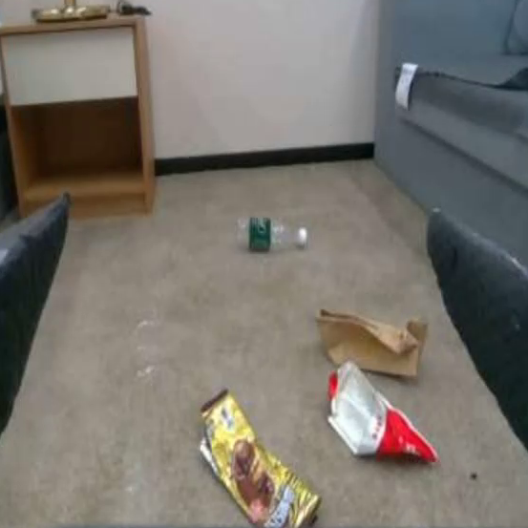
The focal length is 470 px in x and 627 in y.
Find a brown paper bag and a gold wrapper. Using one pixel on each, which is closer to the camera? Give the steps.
Brown paper bag: pixel (382, 348), depth ≈ 79.1 cm
Gold wrapper: pixel (274, 498), depth ≈ 61.5 cm
Depths: 61.5 < 79.1
Closer to the camera: gold wrapper
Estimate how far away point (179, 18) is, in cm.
164.0
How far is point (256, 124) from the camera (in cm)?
174.4
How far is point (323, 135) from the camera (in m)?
1.770
